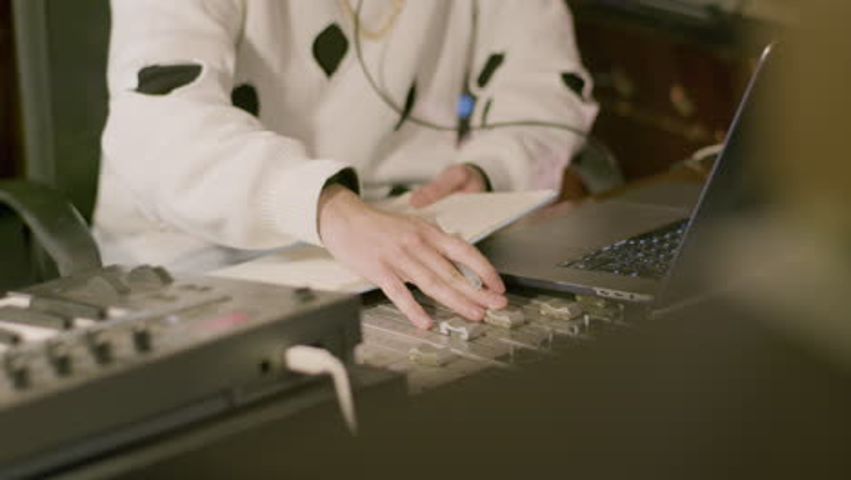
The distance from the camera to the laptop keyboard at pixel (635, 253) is 155 centimetres.
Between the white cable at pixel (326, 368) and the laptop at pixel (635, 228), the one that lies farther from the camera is the laptop.
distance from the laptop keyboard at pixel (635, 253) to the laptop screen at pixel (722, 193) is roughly 24 centimetres
